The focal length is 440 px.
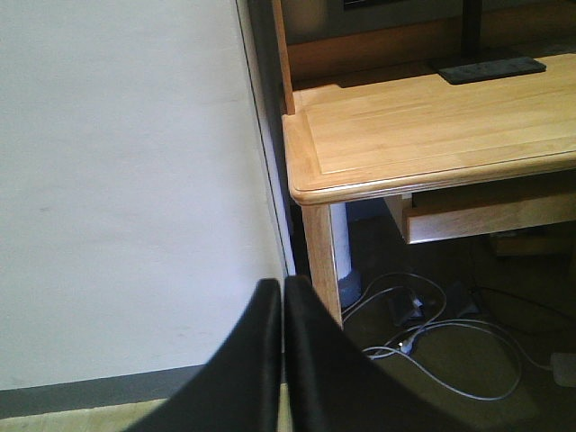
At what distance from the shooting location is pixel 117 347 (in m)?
1.086

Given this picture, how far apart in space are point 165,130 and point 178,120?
3.4 centimetres

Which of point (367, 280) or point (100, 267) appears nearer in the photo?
point (100, 267)

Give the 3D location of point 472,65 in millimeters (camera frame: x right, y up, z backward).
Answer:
(375, 255, -869)

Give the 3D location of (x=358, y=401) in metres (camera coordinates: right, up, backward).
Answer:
(0.012, -0.029, -0.065)

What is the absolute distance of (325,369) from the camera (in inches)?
2.95

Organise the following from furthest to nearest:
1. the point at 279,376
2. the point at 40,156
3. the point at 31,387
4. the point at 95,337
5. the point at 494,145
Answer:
the point at 31,387 > the point at 95,337 > the point at 40,156 > the point at 494,145 > the point at 279,376

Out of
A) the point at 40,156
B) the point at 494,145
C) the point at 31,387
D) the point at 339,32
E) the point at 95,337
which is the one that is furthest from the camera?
the point at 31,387

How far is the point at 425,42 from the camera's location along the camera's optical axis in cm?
96.5

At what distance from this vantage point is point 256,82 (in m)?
0.814

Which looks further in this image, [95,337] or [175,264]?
[95,337]

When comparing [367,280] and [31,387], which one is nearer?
[31,387]

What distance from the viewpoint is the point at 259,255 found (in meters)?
0.963

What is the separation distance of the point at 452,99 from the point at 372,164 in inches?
9.90

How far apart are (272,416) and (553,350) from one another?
4.411ft

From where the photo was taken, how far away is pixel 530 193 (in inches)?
23.21

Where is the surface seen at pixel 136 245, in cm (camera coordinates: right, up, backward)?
(-29.7, -10.1, -94.0)

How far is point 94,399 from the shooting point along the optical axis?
1.184 metres

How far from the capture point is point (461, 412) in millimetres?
1053

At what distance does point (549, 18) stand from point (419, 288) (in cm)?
82.4

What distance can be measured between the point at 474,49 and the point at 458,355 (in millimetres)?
772

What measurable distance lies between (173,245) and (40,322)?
0.393m

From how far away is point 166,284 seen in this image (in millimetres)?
995
